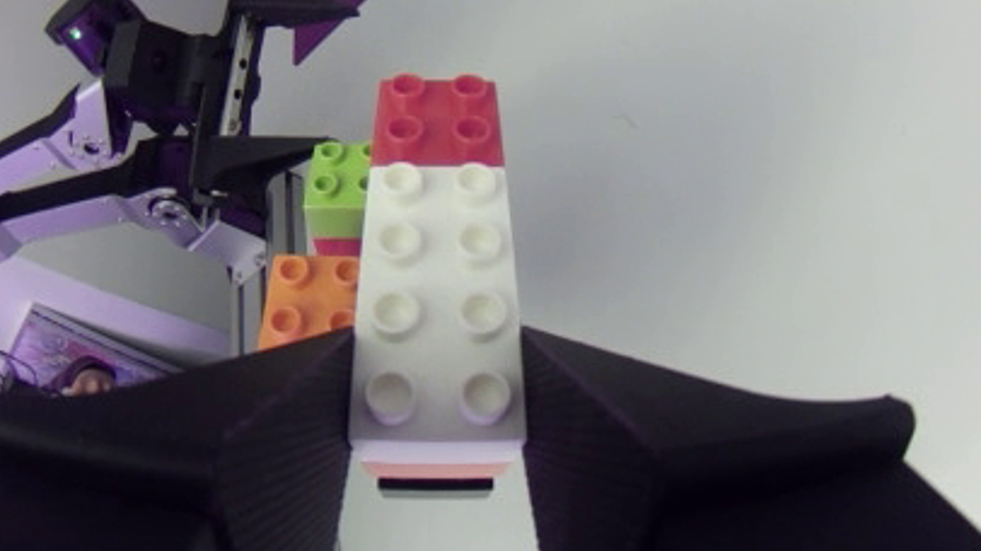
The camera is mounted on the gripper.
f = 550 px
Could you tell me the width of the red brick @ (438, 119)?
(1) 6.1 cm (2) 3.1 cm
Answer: (2) 3.1 cm
